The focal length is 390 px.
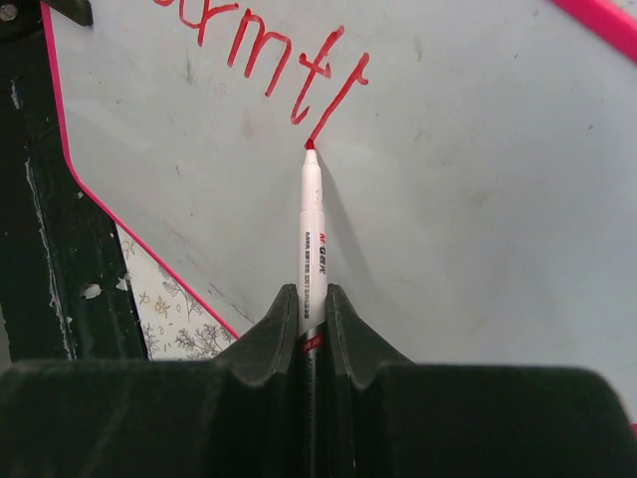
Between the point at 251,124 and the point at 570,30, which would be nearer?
the point at 570,30

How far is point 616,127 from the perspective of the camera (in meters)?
0.10

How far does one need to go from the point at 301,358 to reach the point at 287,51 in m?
0.11

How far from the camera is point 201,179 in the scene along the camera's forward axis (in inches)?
8.46

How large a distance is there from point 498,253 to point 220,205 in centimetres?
14.5

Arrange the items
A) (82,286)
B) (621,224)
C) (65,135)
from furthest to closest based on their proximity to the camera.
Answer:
(82,286) → (65,135) → (621,224)

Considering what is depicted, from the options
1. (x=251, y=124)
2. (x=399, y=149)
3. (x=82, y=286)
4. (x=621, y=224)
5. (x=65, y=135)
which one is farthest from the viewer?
(x=82, y=286)

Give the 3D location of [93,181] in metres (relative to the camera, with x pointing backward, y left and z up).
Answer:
(-0.296, 0.172, 0.047)

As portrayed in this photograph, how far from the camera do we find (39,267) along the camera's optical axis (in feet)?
1.15

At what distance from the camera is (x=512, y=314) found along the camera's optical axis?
0.475 ft

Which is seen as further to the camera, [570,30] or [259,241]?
[259,241]

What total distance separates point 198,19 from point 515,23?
0.12 meters

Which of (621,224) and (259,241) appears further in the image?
(259,241)

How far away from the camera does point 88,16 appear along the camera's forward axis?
0.640ft

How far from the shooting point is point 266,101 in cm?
16.0

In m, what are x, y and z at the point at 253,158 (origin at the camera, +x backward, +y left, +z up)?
(-0.182, 0.030, 0.039)

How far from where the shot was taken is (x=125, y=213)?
29.2 cm

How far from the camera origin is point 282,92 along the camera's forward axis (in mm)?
153

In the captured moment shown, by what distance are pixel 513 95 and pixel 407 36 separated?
0.04 m

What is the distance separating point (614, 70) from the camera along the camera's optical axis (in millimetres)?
94

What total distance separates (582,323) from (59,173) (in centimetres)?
41.8

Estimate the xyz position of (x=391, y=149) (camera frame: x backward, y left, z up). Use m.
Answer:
(-0.139, -0.026, 0.033)

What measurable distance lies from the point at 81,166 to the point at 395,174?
0.26 metres
